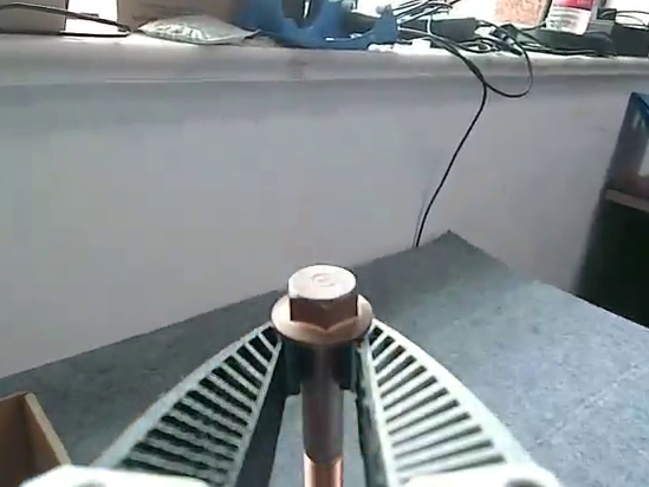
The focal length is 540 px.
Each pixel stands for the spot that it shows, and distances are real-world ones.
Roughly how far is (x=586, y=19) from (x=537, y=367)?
25.54 inches

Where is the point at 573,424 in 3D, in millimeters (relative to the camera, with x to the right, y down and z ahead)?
(217, 158, 470)

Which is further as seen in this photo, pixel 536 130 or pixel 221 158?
pixel 536 130

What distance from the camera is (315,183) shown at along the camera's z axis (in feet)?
1.932

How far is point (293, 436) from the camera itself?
1.328 ft

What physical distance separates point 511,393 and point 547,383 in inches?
1.85

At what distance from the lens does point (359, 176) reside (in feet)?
2.079

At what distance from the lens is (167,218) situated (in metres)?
0.485

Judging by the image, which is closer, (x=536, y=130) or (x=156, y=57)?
(x=156, y=57)

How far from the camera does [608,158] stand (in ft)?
3.562

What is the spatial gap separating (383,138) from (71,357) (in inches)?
15.84

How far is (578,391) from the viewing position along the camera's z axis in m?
0.513

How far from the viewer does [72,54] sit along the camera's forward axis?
0.352 m

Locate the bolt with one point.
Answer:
[322,305]

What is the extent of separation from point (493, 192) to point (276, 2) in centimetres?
50.9

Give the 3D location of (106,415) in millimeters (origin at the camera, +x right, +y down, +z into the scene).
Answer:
(-159, 126, 396)

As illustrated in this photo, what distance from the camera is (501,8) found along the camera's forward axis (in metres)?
1.298

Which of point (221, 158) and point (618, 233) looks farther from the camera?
point (618, 233)
